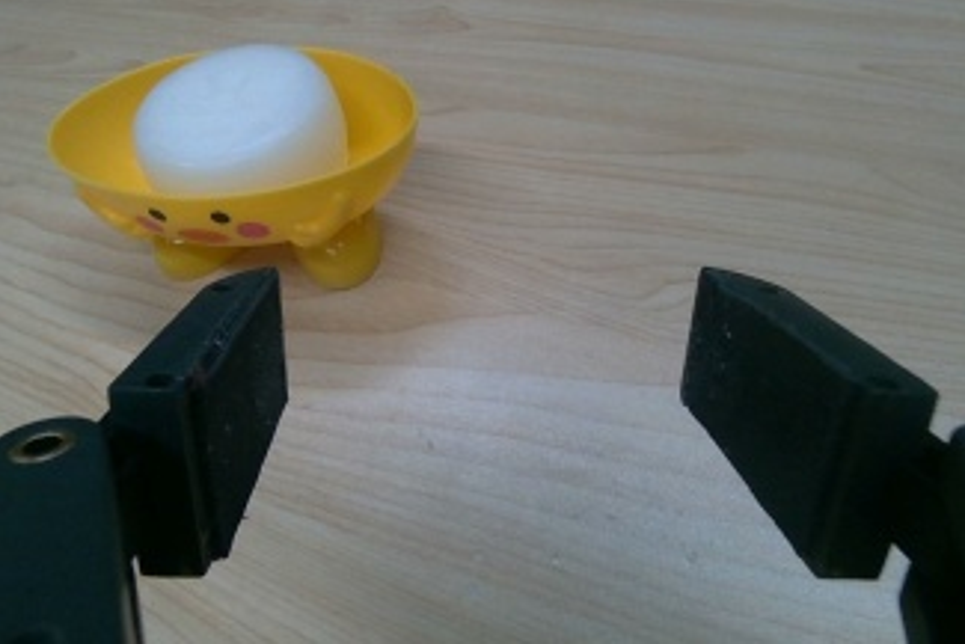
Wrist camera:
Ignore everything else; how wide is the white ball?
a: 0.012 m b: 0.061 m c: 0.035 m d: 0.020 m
b
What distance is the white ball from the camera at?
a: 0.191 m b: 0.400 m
a
